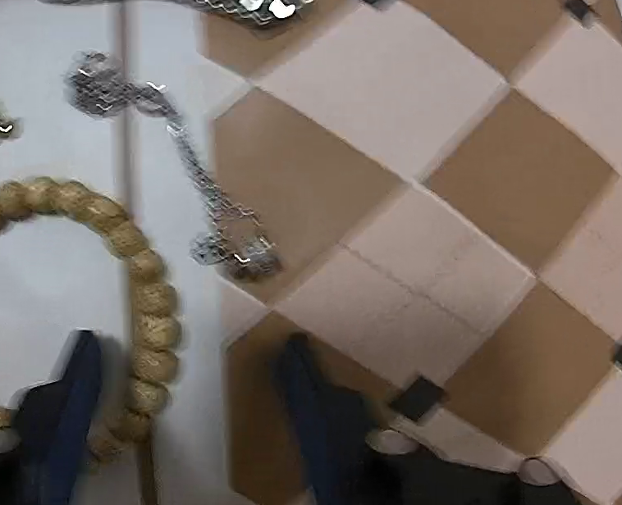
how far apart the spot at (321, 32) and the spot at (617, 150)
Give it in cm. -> Close to 11.2 cm.
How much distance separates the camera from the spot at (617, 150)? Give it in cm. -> Depth: 15.4 cm.
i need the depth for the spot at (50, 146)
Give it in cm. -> Depth: 12.2 cm.
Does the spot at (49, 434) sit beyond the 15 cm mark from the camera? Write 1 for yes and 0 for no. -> 0
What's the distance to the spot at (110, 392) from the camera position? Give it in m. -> That's 0.123 m.
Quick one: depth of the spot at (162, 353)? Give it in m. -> 0.125 m or so.
